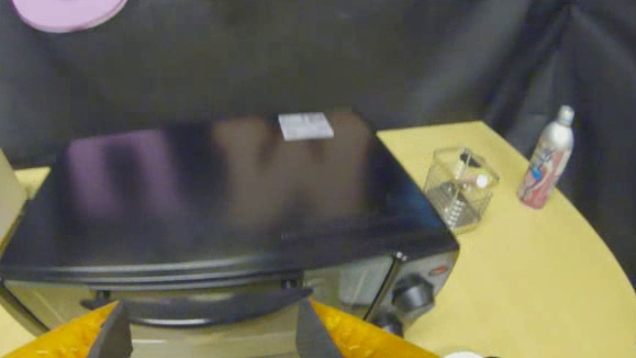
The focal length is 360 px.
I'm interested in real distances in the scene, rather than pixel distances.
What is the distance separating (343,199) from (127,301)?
162 mm

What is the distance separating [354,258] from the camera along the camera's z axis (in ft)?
0.691

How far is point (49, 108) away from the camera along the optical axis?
0.561m

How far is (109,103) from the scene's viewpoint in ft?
1.951

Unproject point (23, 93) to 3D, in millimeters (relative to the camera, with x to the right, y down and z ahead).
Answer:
(-573, -201, 522)

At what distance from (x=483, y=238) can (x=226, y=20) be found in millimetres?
575

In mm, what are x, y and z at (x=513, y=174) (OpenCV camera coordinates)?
(399, -8, 647)

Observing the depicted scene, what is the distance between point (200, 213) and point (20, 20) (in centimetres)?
60.9

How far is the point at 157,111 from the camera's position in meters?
0.632

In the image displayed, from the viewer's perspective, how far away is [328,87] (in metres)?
0.678

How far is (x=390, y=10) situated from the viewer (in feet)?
1.955

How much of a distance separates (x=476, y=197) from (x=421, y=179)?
0.529ft

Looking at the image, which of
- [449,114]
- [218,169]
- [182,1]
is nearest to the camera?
[218,169]

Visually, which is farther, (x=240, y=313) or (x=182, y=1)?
(x=182, y=1)

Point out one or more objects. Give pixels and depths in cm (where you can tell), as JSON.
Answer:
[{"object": "wooden table", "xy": [530, 288]}, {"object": "spray bottle", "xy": [546, 157]}, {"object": "clear glass container", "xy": [459, 187]}, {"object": "black toaster oven", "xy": [222, 200], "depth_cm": 24.5}, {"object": "dark handle", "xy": [200, 311], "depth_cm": 18.4}]

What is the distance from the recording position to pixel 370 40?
630 mm

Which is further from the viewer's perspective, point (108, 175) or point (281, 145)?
point (281, 145)

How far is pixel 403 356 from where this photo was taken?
103 mm
